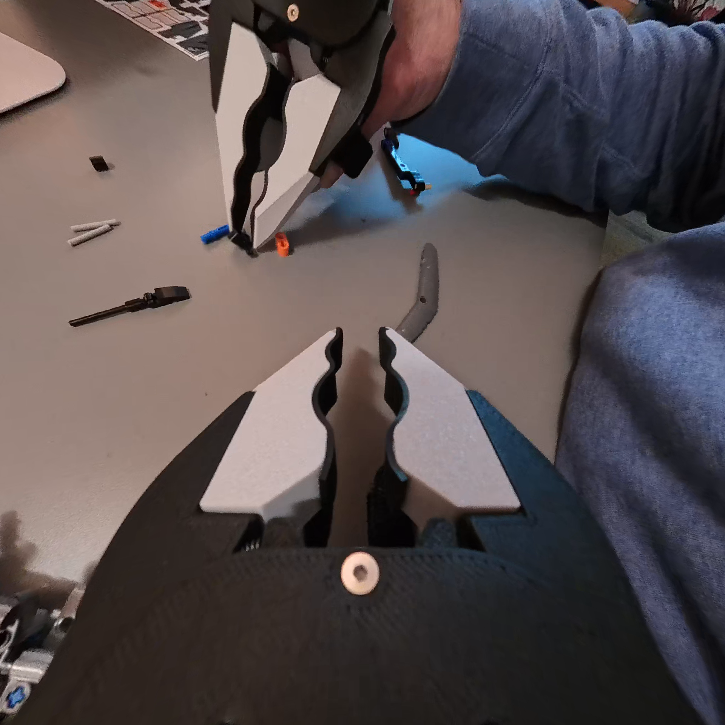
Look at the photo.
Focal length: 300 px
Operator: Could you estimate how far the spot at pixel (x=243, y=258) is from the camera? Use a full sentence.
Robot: Seen from the camera, the spot at pixel (x=243, y=258) lies at a depth of 21 cm.
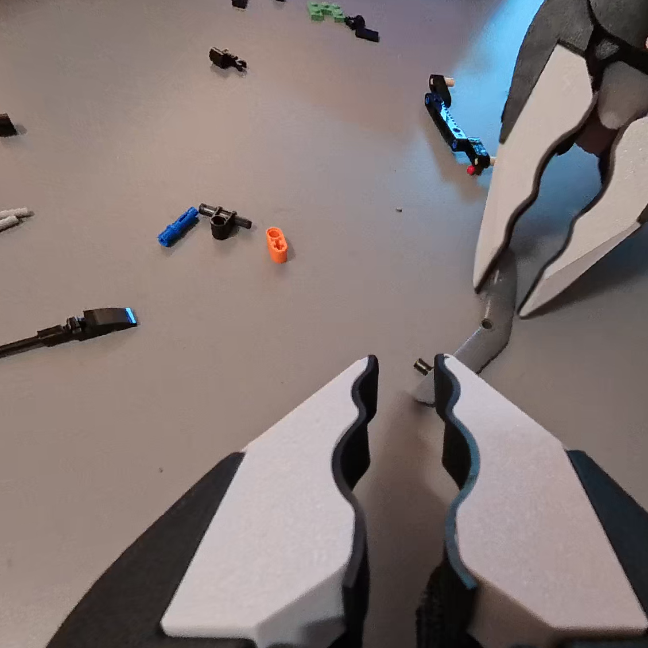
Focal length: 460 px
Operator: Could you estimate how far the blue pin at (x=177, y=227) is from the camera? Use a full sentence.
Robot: Seen from the camera, the blue pin at (x=177, y=227) lies at a depth of 24 cm.
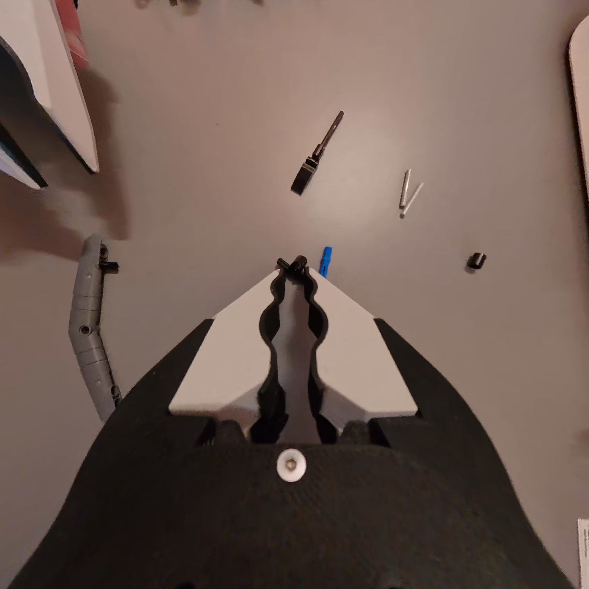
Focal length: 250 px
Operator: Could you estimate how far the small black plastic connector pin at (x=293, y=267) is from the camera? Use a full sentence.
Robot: Seen from the camera, the small black plastic connector pin at (x=293, y=267) lies at a depth of 15 cm.
